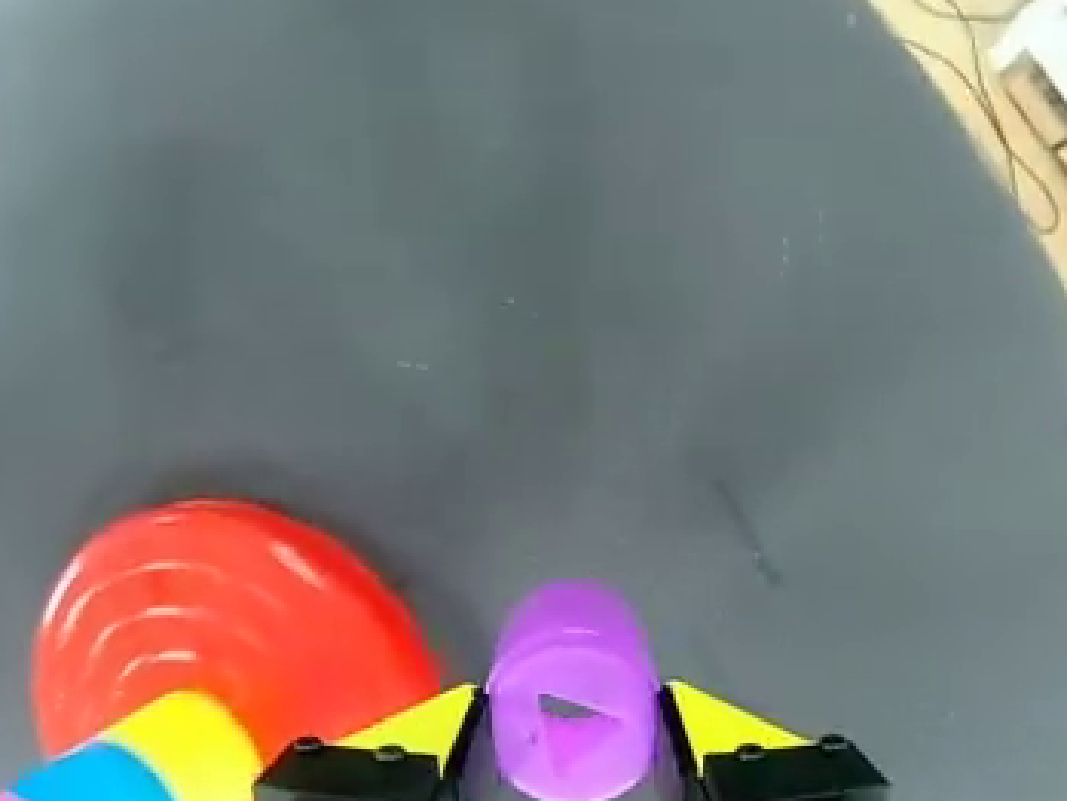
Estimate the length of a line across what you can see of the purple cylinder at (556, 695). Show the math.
Actual size ≈ 3.0 cm
Edges: (487, 695), (658, 695)
Apparent size = 658 - 487 = 171 px
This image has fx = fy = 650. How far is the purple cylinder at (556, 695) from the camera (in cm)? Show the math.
Distance from the camera = focal length × actual size / apparent size = 650 × 3.0 / 171 = 11.4 cm
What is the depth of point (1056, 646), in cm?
22.4
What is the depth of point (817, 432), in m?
0.221
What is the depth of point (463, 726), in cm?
9.7
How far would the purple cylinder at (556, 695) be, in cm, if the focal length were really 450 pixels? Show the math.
Distance from the camera = focal length × actual size / apparent size = 450 × 3.0 / 171 = 7.9 cm
